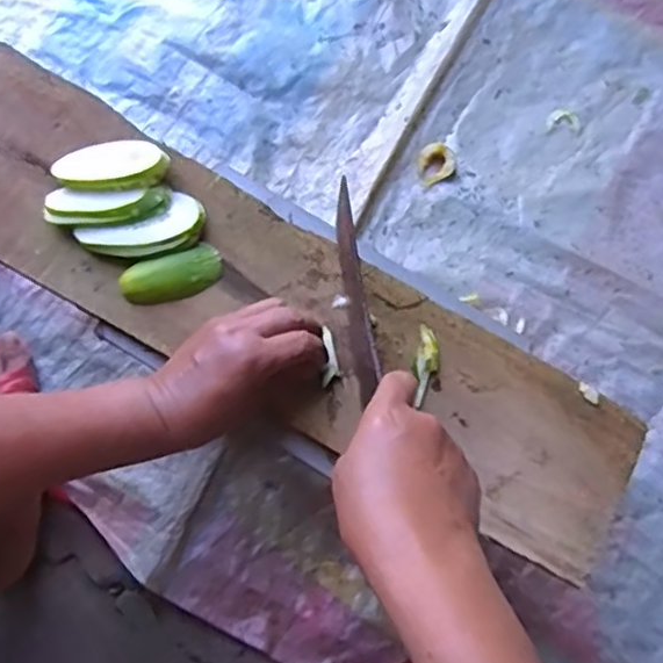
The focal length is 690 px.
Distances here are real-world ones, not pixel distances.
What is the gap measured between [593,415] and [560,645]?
0.904 feet

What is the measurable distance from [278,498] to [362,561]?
0.377 metres

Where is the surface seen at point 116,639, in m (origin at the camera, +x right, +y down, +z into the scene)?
(-0.209, 0.298, 0.683)

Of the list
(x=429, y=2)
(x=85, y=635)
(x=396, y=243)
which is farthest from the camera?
(x=429, y=2)

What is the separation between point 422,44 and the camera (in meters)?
0.848

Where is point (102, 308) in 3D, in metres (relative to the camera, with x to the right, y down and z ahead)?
(-0.178, -0.018, 0.531)

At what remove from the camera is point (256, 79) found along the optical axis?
0.815m

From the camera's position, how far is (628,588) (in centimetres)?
71.5

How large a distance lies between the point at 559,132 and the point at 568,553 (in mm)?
523

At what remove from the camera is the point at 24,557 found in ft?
2.085

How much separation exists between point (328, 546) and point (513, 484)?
25.3cm

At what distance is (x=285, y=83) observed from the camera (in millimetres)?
818

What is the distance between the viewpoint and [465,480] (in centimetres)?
38.2

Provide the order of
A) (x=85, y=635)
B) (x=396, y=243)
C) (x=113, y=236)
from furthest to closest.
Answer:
(x=396, y=243), (x=85, y=635), (x=113, y=236)

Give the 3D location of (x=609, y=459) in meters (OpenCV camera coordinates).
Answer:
(0.209, 0.096, 0.532)

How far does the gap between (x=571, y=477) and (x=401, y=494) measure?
228 mm

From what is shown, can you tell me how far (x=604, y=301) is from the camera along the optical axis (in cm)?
78.2

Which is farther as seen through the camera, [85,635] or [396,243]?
[396,243]

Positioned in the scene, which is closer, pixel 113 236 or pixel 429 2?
pixel 113 236

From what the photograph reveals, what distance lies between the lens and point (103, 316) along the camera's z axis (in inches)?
20.89

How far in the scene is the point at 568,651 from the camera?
26.90 inches

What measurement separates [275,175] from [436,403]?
385 millimetres

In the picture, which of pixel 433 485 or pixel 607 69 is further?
pixel 607 69
